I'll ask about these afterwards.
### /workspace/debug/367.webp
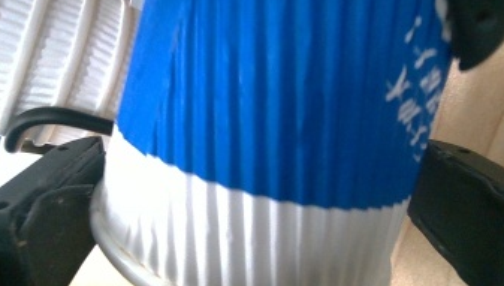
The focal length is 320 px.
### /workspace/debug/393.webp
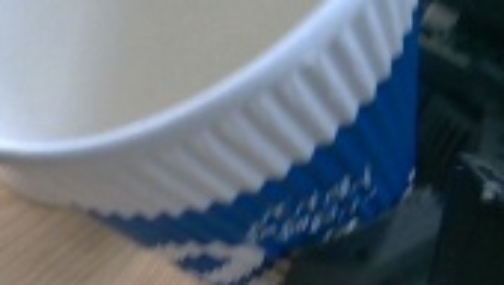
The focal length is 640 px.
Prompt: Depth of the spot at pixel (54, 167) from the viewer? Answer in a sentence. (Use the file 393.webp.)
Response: That's 8.2 cm.

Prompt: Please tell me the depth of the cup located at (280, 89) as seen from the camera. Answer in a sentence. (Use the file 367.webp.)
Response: The depth is 4.9 cm.

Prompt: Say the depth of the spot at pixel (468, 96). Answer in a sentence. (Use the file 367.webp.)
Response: It's roughly 12.5 cm from the lens.

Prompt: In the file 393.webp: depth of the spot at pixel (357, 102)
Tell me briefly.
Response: 9.4 cm, roughly.

